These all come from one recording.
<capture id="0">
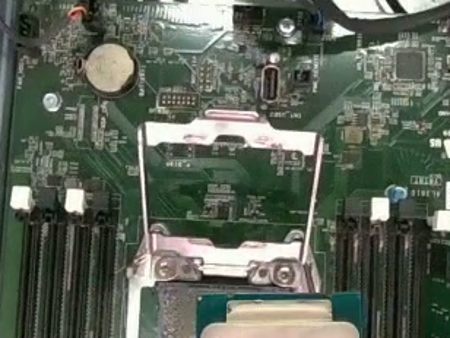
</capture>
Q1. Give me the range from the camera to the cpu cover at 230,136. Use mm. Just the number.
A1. 233

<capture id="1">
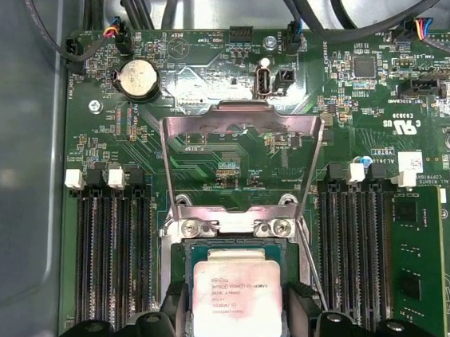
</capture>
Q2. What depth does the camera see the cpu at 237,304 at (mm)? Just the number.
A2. 152

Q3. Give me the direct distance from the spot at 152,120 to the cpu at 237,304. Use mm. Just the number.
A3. 103

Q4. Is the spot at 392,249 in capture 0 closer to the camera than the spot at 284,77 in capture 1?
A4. Nope.

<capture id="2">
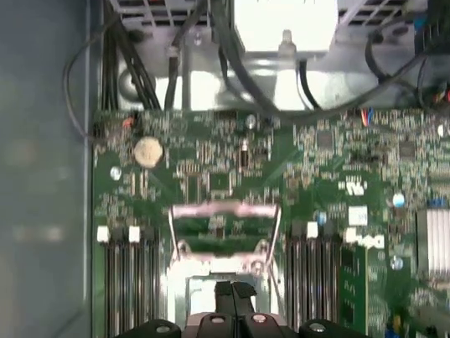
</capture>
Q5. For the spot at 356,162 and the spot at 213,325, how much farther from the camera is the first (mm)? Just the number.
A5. 126

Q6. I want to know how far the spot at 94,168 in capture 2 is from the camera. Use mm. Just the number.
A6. 229

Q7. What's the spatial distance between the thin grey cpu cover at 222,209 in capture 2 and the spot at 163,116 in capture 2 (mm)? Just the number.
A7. 77

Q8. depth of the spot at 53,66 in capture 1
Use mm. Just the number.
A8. 161

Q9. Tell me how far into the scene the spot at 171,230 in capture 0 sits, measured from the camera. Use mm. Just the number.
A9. 234

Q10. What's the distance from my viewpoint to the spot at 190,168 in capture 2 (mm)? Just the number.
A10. 231

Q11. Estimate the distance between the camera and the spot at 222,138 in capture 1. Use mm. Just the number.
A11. 169

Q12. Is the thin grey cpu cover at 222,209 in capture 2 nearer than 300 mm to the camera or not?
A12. Yep.

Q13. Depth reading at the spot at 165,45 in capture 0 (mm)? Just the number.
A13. 240

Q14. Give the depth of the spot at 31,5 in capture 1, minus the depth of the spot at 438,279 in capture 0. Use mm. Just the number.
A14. -78

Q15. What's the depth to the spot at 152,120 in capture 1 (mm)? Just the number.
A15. 169

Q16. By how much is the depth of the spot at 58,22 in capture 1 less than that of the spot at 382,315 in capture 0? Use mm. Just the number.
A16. 62

